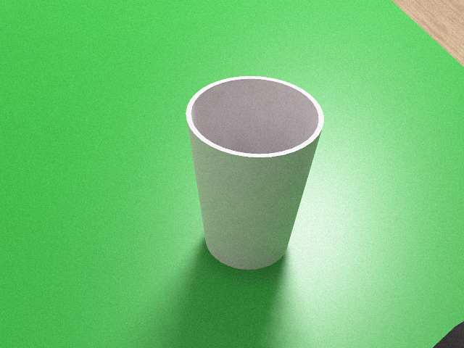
[request] Tell me how far it is between point (125, 293) and the cup located at (251, 183). Measure in cm. Answer in JSON.
[reply] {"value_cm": 11.5}
[request] For the log: distance between point (245, 211) and point (88, 10) in cm? Answer in JSON.
[reply] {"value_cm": 39.4}
[request] Estimate depth: point (286, 234). Measure in cm. Answer in JSON.
[reply] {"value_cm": 45.9}
[request] How far does the cup located at (251, 183) lie from the point of view of this shot in cm? Answer in JSON.
[reply] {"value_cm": 40.7}
[request] Along the viewing direction, how far away is point (125, 293) in cm? Answer in JSON.
[reply] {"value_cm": 45.0}
[request] How far is it from point (305, 199) over to point (125, 22) in cm? Answer in JSON.
[reply] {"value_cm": 30.5}
[request] What is the depth value of point (305, 199) in cm? Answer in JSON.
[reply] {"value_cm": 52.4}
